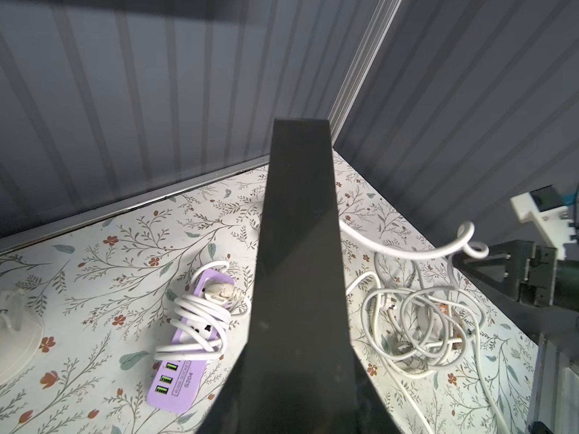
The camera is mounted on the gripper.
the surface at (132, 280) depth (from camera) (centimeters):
37
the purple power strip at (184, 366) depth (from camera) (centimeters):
29
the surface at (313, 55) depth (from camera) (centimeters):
53
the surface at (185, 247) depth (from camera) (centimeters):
43
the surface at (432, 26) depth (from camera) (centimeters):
51
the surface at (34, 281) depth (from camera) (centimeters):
34
